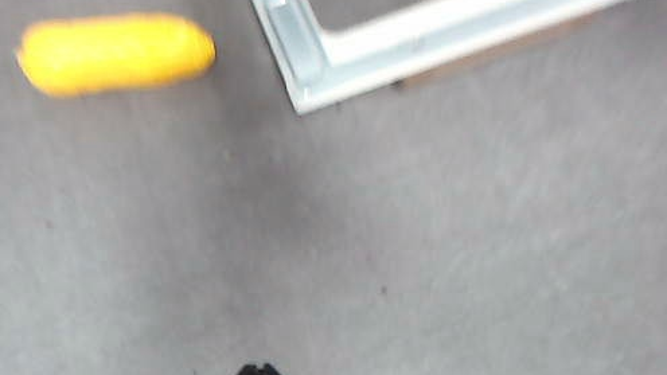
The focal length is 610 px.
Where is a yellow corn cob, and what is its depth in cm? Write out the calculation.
Location: (69, 58)
Opposite edges: (18, 62), (212, 45)
Span in the image = √((212 - 18)² + (62 - 45)²) = 195 px
Real span ≈ 13.6 cm
Distance = focal length × real span / span in the image = 610 × 13.6 / 195 = 42.5 cm
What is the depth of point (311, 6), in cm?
45.0
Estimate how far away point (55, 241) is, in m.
0.42
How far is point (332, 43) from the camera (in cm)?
38.7
